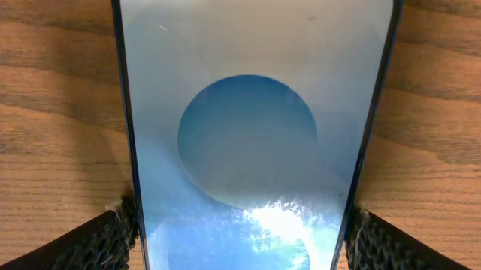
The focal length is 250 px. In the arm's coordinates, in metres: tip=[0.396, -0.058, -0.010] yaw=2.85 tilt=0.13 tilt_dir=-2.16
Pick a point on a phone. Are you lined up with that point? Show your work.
Phone: pixel (252, 73)
Going straight down, the gripper lands at: (239, 221)
Offset right in the picture ≈ 0.004 m
Offset up in the picture ≈ 0.057 m
Picture right, in the arm's axes = (cos(yaw), sin(yaw)) = (cos(2.85), sin(2.85)) = (-0.958, 0.287)
Picture up, in the arm's axes = (-sin(yaw), cos(yaw)) = (-0.287, -0.958)
Move = offset right × picture right + offset up × picture up = 0.004 × (-0.958, 0.287) + 0.057 × (-0.287, -0.958) = (-0.020, -0.053) m
New position = tip + move = (0.396, -0.058) + (-0.020, -0.053) = (0.376, -0.111) m
Distance to move = √((-0.020)² + (-0.053)²) = 0.057 m
Lined up (within 0.02 m)? 0.057 ≥ 0.02, so no
